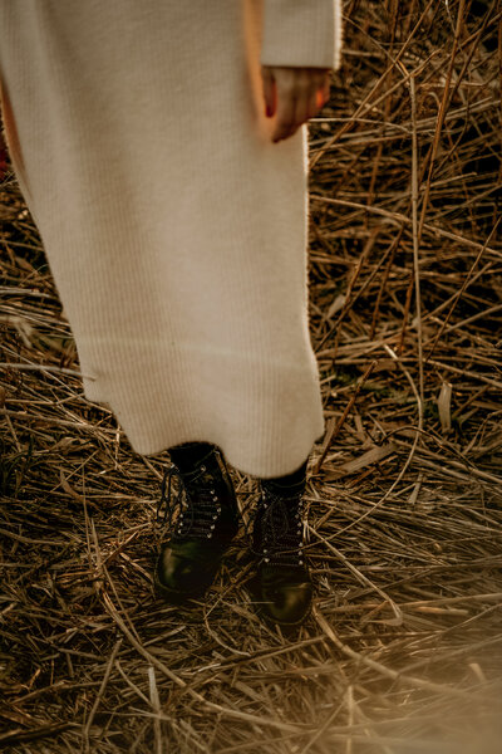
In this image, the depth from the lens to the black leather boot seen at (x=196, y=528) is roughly 158 cm.
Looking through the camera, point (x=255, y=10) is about 122 cm away.
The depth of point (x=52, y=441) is 190 cm.
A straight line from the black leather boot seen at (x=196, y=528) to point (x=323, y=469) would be 36 cm long.
